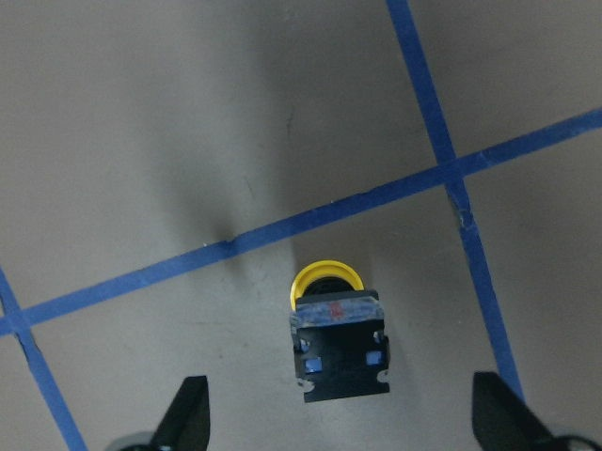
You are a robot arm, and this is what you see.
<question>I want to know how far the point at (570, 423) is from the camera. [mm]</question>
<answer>251 mm.</answer>
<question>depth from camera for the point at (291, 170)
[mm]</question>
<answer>224 mm.</answer>
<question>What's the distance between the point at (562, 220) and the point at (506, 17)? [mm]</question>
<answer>108 mm.</answer>
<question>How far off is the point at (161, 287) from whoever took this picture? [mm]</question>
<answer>232 mm.</answer>
